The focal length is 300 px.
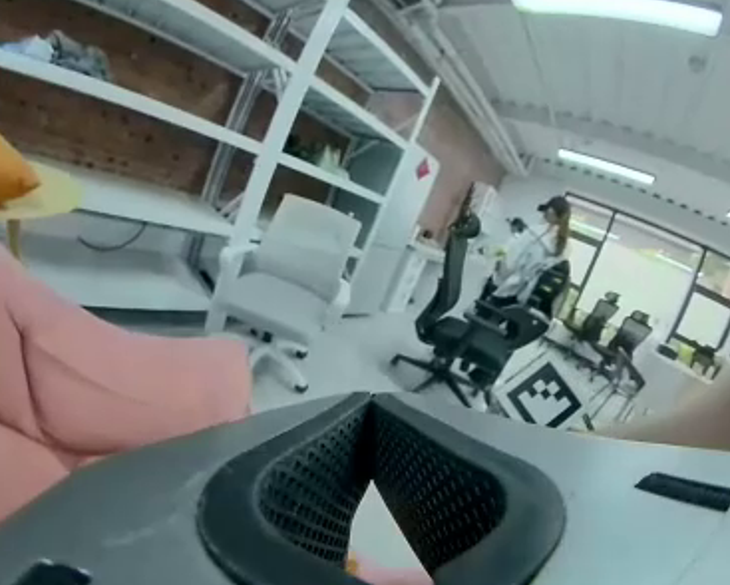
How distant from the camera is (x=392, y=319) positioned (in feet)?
9.78

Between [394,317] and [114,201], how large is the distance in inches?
99.32

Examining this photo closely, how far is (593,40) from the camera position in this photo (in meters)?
1.54

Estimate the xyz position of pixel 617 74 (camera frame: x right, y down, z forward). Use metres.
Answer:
(2.258, -1.828, 1.749)

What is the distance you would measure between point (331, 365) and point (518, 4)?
2542mm

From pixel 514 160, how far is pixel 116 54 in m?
5.00

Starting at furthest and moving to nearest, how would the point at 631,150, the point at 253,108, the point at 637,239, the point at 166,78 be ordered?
the point at 637,239
the point at 631,150
the point at 253,108
the point at 166,78

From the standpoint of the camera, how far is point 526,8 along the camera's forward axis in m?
1.23

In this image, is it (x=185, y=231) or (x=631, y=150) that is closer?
(x=185, y=231)

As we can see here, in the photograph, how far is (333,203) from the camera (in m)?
2.43

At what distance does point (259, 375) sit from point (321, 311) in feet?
1.46

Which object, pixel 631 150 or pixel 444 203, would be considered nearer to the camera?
pixel 631 150

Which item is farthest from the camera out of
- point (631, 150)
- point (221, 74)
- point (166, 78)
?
point (631, 150)

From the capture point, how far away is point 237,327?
1727 mm

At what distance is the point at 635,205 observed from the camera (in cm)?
388.9

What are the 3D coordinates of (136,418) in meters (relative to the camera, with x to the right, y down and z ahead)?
(-0.355, 0.209, 0.398)

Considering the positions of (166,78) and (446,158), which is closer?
(166,78)

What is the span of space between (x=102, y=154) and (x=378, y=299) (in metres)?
2.31

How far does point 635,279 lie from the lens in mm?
4112

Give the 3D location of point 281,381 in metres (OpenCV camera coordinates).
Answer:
(-0.417, 0.452, 1.484)

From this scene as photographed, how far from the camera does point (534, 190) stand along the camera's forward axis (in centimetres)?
489.9

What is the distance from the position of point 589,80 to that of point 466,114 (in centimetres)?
160.1

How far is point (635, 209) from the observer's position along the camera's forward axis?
3.90 m
